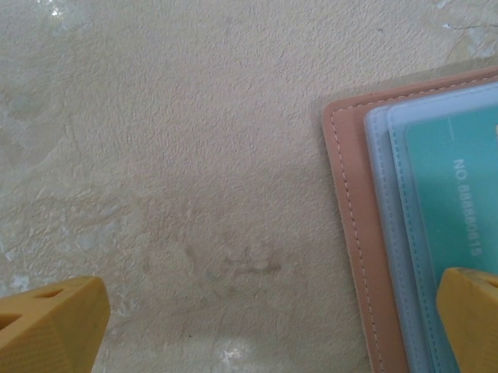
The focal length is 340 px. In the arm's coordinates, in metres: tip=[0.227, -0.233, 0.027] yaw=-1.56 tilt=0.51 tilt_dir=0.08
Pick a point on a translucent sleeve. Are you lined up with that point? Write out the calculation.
Translucent sleeve: at (399, 245)
Where the gripper would land: (271, 274)
Offset right in the image ≈ 0.040 m
Offset up in the image ≈ 0.011 m
Image right, in the arm's axes = (cos(yaw), sin(yaw)) = (cos(-1.56), sin(-1.56)) = (0.011, -1.000)
Image up, in the arm's axes = (-sin(yaw), cos(yaw)) = (1.000, 0.011)
Move = offset right × image right + offset up × image up = 0.040 × (0.011, -1.000) + 0.011 × (1.000, 0.011) = (0.011, -0.040) m
New position = tip + move = (0.227, -0.233) + (0.011, -0.040) = (0.238, -0.273) m
Distance to move = √(0.011² + (-0.040)²) = 0.041 m
Lined up (within 0.02 m)? 0.041 ≥ 0.02, so no
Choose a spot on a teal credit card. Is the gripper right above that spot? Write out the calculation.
Teal credit card: at (475, 203)
Where the gripper would land: (271, 274)
Offset right in the image ≈ 0.057 m
Offset up in the image ≈ 0.024 m
Image right, in the arm's axes = (cos(yaw), sin(yaw)) = (cos(-1.56), sin(-1.56)) = (0.011, -1.000)
Image up, in the arm's axes = (-sin(yaw), cos(yaw)) = (1.000, 0.011)
Move = offset right × image right + offset up × image up = 0.057 × (0.011, -1.000) + 0.024 × (1.000, 0.011) = (0.025, -0.057) m
New position = tip + move = (0.227, -0.233) + (0.025, -0.057) = (0.252, -0.290) m
Distance to move = √(0.025² + (-0.057)²) = 0.062 m
Lined up (within 0.02 m)? 0.062 ≥ 0.02, so no
